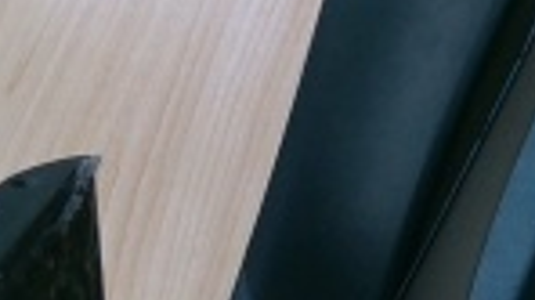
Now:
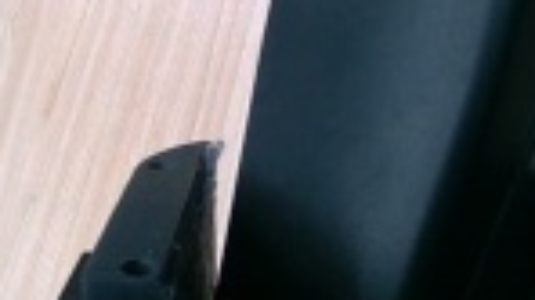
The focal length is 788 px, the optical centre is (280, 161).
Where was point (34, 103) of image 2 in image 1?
out of view
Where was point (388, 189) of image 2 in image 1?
[434, 56]
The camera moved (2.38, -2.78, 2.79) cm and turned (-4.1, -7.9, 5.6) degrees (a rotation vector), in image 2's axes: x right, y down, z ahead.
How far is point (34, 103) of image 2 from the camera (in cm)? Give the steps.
Match in image 1: out of view, so can't triangulate
Estimated depth ≈ 34.8 cm
